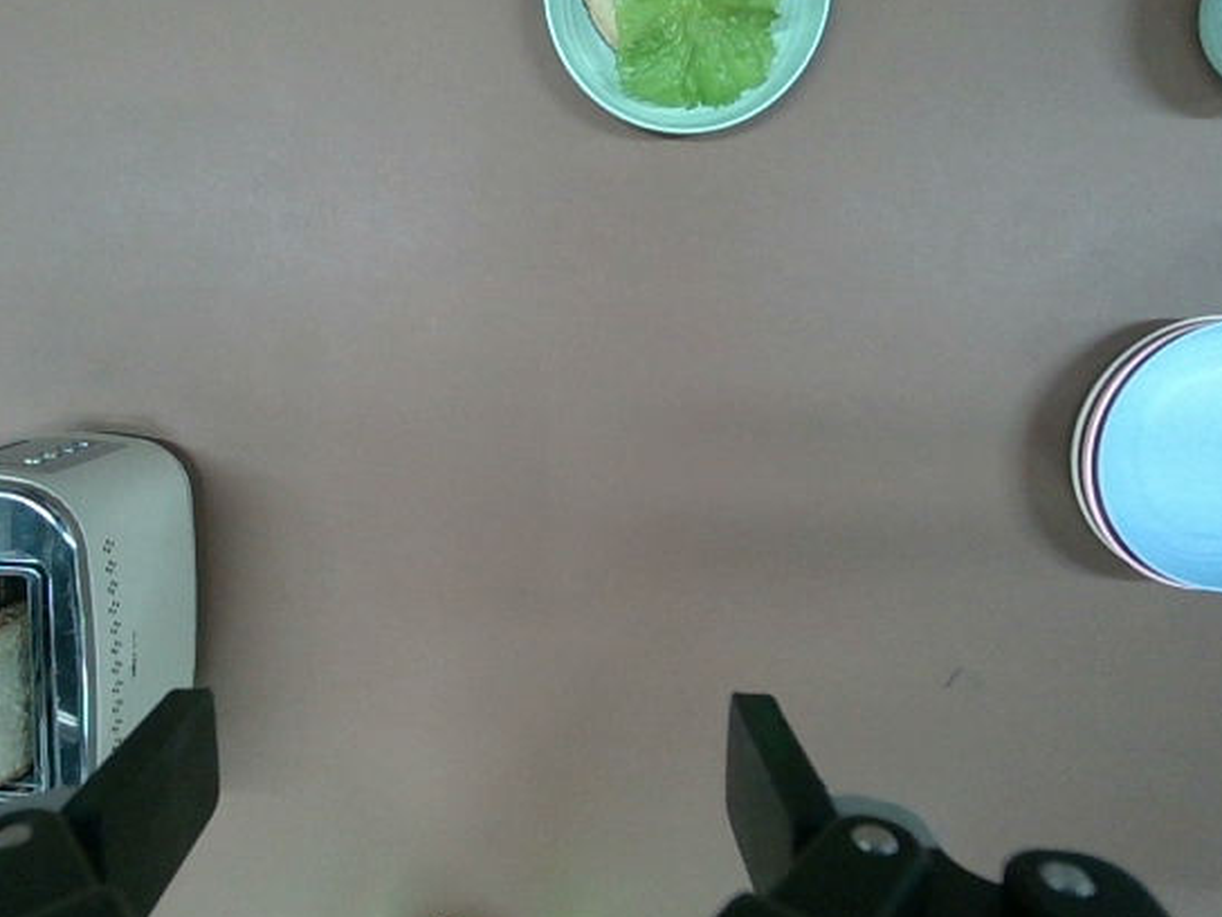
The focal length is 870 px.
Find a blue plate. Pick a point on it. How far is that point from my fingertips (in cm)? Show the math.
Where the fingertips would meet: at (471, 745), depth ≈ 16.4 cm
Blue plate: at (1171, 428), depth ≈ 62.6 cm
Ahead = object depth - fingertip depth = 62.6 - 16.4 = 46.2 cm
Right of the fingertips ≈ 47.9 cm
Down from the fingertips ≈ -5.4 cm
Straight-line distance = √(ahead² + right² + down²) = √(46.2² + 47.9² + (-5.4)²) = 66.8 cm
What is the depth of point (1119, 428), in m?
0.62
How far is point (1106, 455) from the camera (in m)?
0.62
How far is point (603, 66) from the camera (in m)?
0.62
